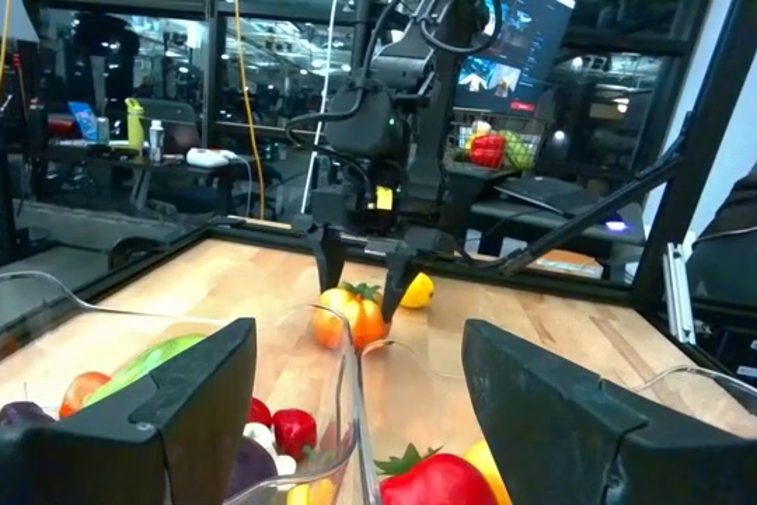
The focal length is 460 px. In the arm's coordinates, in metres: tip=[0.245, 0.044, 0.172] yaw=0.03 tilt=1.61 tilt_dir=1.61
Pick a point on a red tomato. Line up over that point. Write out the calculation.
Red tomato: pixel (442, 483)
Going straight down, the gripper lands: below the image
Error right in the image ≈ 0.063 m
Error up in the image ≈ 0.084 m
Image right, in the arm's axes = (cos(yaw), sin(yaw)) = (cos(0.03), sin(0.03)) = (1.000, 0.030)
Image up, in the arm's axes = (-sin(yaw), cos(yaw)) = (-0.030, 1.000)
Move = error right * image right + error up * image up = 0.063 * (1.000, 0.030) + 0.084 * (-0.030, 1.000) = (0.060, 0.086) m
New position = tip + move = (0.245, 0.044) + (0.060, 0.086) = (0.305, 0.130) m
Distance to move = sqrt(0.060^2 + 0.086^2) = 0.105 m
Lined up before moving (within 0.02 m)? 0.105 >= 0.02, so no
